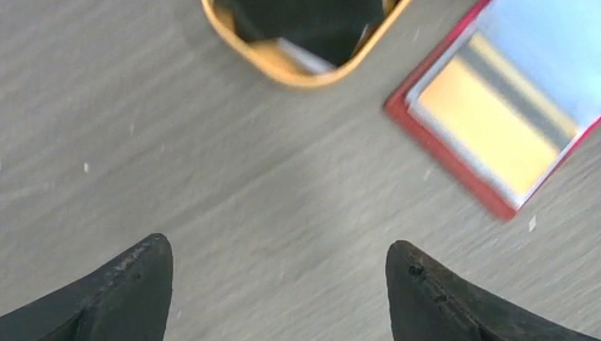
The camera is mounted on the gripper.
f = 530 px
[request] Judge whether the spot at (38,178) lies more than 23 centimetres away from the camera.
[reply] Yes.
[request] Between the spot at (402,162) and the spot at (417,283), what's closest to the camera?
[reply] The spot at (417,283).
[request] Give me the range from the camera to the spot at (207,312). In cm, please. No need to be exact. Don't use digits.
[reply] Thirty-two centimetres.
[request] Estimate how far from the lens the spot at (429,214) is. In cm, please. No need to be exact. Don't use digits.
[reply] Thirty-two centimetres.
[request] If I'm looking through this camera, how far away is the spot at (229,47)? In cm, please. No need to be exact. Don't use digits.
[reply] Thirty-two centimetres.
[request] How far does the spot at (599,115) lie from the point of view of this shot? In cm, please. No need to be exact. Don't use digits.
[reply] Thirty-two centimetres.
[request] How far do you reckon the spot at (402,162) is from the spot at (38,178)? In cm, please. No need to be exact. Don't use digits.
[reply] Twenty-three centimetres.
